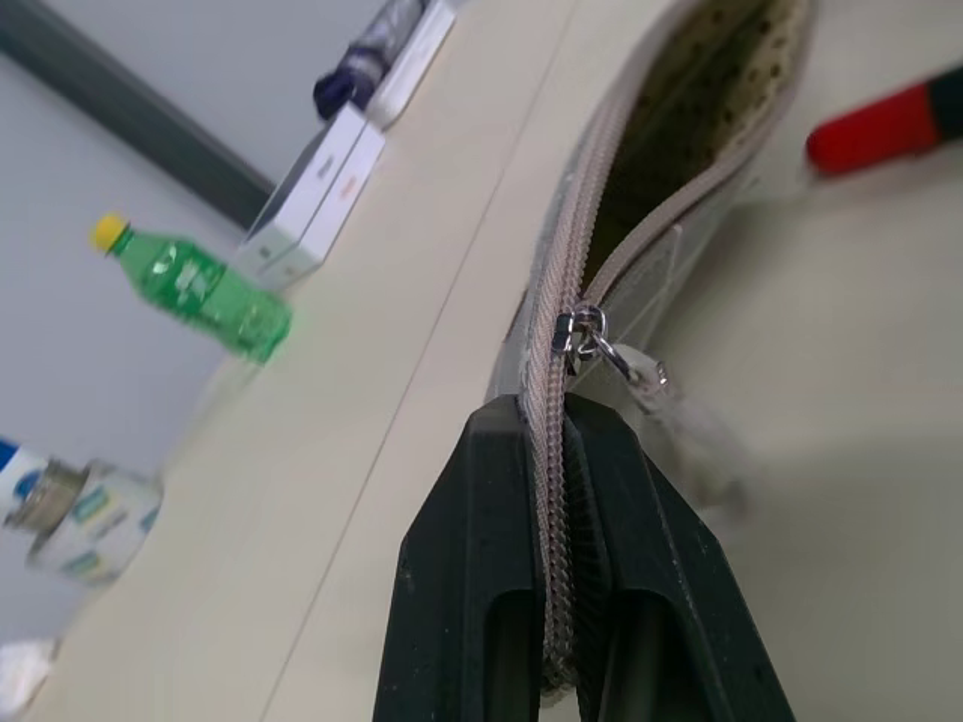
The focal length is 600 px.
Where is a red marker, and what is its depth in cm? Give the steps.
Pixel: (918, 119)
Edges: (880, 100), (903, 155)
Size in pixels = √((903 − 880)² + (155 − 100)²) = 60 px
Actual size ≈ 1.7 cm
Depth = focal length × actual size / size in pixels = 600 × 1.7 / 60 = 17.0 cm
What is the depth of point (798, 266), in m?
0.165
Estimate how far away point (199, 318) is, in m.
0.463
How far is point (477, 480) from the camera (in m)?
0.070
